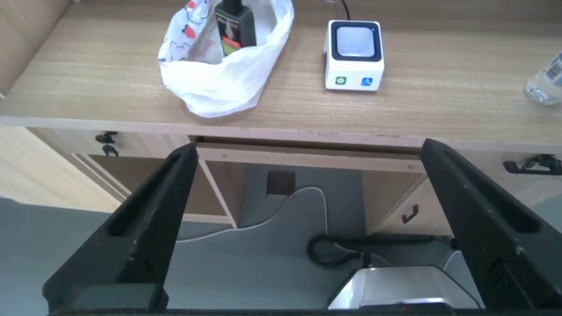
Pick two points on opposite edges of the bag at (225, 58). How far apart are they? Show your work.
True size ≈ 19.5 cm
Opposite edges: (158, 58), (277, 58)
Size in the image = 277 - 158 = 119 px
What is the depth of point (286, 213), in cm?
115.9
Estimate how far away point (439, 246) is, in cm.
111.1
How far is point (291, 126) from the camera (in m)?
0.485
